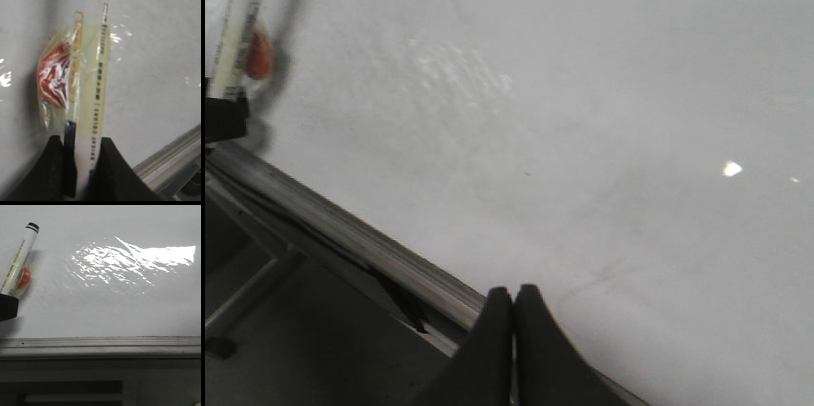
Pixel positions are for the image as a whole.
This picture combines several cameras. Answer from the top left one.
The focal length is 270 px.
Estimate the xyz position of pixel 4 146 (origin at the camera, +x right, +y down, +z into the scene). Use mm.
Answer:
(-46, 22, 131)

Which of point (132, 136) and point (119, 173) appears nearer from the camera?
point (119, 173)

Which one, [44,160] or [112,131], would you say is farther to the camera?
[112,131]

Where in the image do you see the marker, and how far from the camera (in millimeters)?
[94, 119], 101 millimeters

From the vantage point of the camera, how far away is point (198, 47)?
0.707 feet

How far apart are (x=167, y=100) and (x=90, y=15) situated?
119mm

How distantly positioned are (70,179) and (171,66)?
4.99 inches

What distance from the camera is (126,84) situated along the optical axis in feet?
0.577

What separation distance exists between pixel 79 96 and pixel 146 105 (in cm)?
9.7

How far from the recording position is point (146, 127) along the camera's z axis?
0.622 ft

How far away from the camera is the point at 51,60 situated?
111 millimetres

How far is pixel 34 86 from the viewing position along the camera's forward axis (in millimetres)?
135

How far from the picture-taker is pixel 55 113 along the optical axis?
0.115 m

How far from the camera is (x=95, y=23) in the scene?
3.84 inches

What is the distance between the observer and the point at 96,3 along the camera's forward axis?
0.097 meters

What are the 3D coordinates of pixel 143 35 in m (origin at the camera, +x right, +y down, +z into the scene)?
(0.028, -0.042, 0.180)

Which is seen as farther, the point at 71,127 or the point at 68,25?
the point at 68,25
